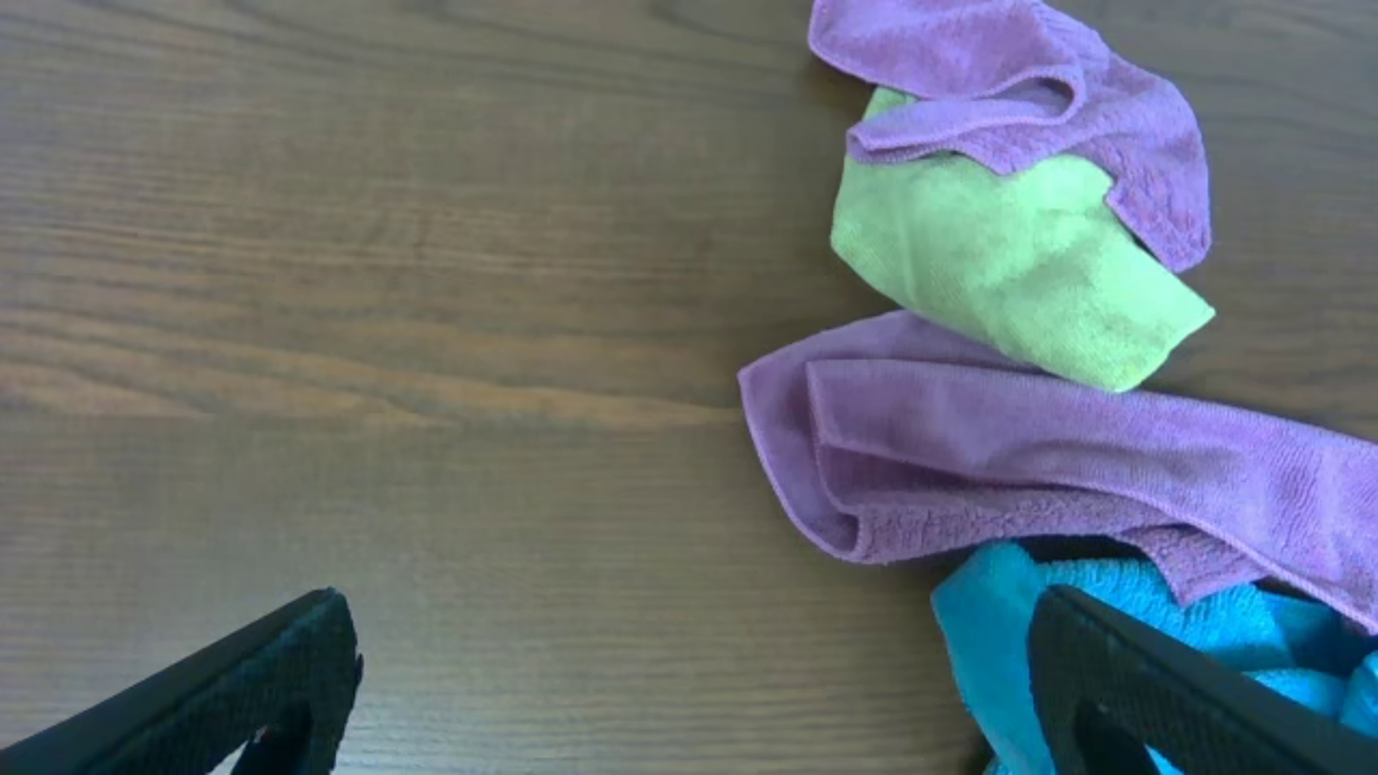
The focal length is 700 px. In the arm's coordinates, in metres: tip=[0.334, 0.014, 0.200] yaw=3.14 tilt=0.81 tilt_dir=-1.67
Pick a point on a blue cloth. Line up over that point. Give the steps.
Blue cloth: at (1275, 636)
Going straight down, the gripper lands at: (631, 653)
Gap right in the picture ≈ 0.269 m
Gap up in the picture ≈ 0.008 m
Picture right, in the arm's axes = (cos(yaw), sin(yaw)) = (cos(3.14), sin(3.14)) = (-1.000, 0.002)
Picture up, in the arm's axes = (-sin(yaw), cos(yaw)) = (-0.002, -1.000)
Move = gap right × picture right + gap up × picture up = 0.269 × (-1.000, 0.002) + 0.008 × (-0.002, -1.000) = (-0.269, -0.007) m
New position = tip + move = (0.334, 0.014) + (-0.269, -0.007) = (0.065, 0.007) m
Distance to move = √((-0.269)² + (-0.007)²) = 0.269 m
Lined up before moving (within 0.02 m)? 0.269 ≥ 0.02, so no
